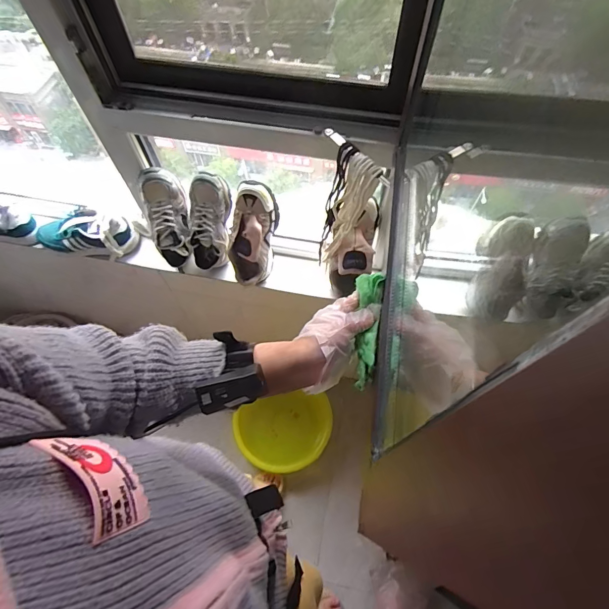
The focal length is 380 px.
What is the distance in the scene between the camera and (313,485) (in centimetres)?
139.3

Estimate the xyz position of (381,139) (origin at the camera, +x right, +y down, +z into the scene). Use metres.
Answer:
(0.141, -0.303, 0.693)

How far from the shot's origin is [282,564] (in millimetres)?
549

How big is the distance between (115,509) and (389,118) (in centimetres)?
69.9

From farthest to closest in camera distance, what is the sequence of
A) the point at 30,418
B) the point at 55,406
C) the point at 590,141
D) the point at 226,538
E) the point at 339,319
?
the point at 590,141, the point at 339,319, the point at 226,538, the point at 55,406, the point at 30,418

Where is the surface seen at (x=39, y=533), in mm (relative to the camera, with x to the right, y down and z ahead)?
(-131, 113, 187)

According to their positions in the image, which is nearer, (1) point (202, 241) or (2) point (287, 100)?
(2) point (287, 100)

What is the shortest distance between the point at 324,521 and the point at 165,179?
119.3 cm

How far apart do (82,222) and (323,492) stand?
3.846 ft

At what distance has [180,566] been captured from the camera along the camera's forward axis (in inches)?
10.19

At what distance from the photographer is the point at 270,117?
0.72 metres

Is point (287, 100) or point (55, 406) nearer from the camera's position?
point (55, 406)

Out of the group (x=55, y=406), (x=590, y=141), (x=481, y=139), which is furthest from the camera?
(x=481, y=139)

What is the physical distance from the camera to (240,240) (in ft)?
2.92

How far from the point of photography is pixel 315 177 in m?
1.14

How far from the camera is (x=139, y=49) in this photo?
0.70 meters

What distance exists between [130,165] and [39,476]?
2.945 ft

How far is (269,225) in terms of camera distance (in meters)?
0.90

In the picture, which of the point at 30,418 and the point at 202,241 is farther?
the point at 202,241

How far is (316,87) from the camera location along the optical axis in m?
0.70

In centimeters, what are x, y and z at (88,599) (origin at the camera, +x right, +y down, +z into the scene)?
(-10.7, 14.7, 18.8)

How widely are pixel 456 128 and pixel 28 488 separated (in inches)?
30.45

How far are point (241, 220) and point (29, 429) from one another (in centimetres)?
71.5
